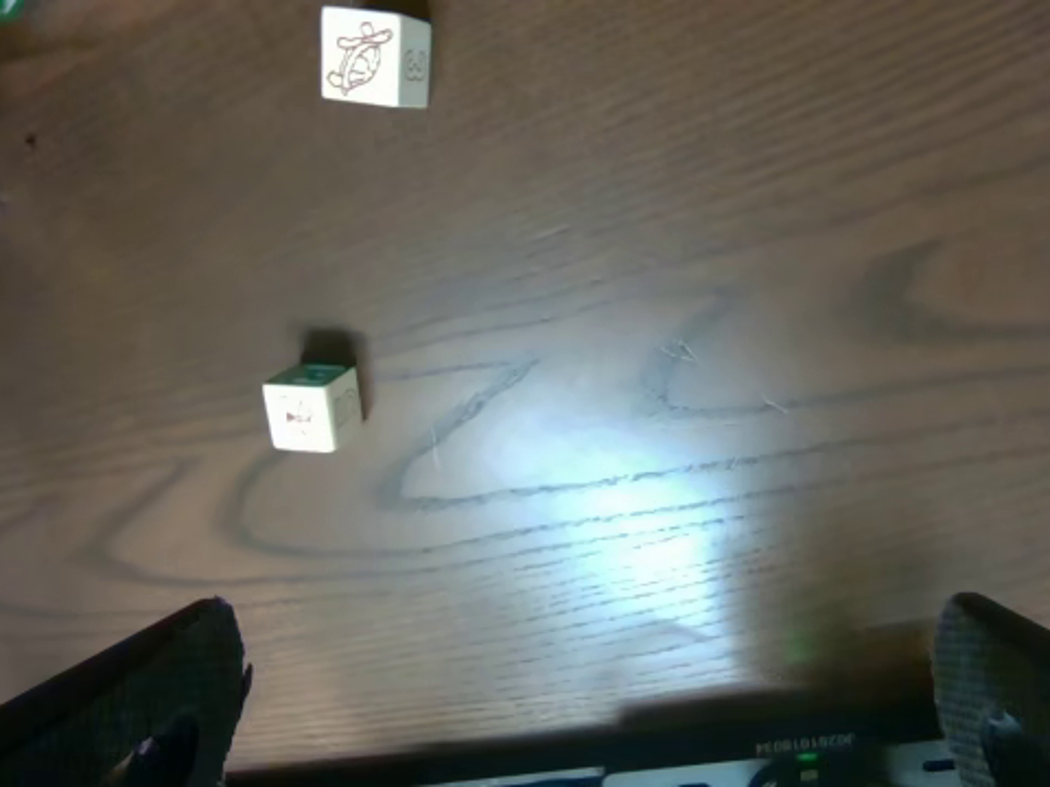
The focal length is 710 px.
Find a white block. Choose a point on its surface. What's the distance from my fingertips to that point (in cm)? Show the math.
Where the fingertips would meet: at (575, 650), depth ≈ 9.5 cm
White block: at (377, 42), depth ≈ 24.3 cm
Forward = object depth - fingertip depth = 24.3 - 9.5 = 14.8 cm
Right of the fingertips ≈ -6.9 cm
Down from the fingertips ≈ -15.5 cm
Distance = √(forward² + right² + down²) = √(14.8² + (-6.9)² + (-15.5)²) = 22.5 cm
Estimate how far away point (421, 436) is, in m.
0.33
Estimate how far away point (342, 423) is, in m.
0.31
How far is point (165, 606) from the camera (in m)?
0.40
